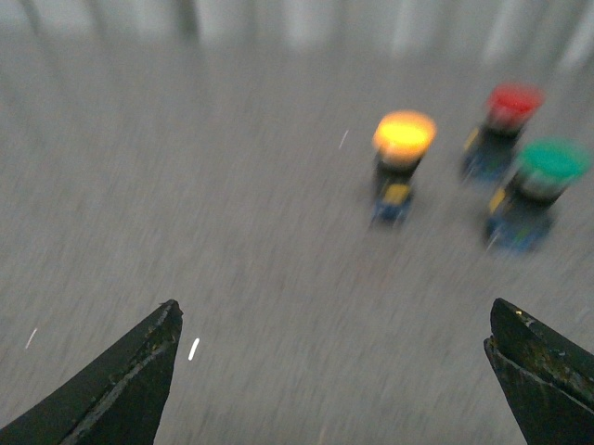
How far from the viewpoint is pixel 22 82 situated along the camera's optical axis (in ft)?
1.597

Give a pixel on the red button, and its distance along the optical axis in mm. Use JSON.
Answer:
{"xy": [506, 126], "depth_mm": 289}

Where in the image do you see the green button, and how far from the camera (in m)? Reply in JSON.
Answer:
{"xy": [538, 189], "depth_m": 0.219}

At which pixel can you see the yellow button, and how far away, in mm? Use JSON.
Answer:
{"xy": [405, 132], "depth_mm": 255}

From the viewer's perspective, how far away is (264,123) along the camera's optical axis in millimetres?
409

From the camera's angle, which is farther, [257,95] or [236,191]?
[257,95]

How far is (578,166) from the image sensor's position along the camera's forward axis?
0.696 ft

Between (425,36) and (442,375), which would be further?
(425,36)

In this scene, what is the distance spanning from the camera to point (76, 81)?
500 mm

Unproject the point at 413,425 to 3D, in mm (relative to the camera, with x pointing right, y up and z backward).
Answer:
(59, -100, -186)

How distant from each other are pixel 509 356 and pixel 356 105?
39.4 cm

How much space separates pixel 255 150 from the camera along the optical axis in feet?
1.213

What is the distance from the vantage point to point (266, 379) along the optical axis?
0.665 feet

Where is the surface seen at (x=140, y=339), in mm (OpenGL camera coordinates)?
(-34, -24, -79)

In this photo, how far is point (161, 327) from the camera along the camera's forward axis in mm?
85

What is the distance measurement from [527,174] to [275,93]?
32.8 cm

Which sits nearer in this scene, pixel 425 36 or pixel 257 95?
pixel 257 95

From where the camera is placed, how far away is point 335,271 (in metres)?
0.257

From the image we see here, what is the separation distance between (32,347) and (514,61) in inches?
26.11

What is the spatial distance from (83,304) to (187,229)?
8.7 cm
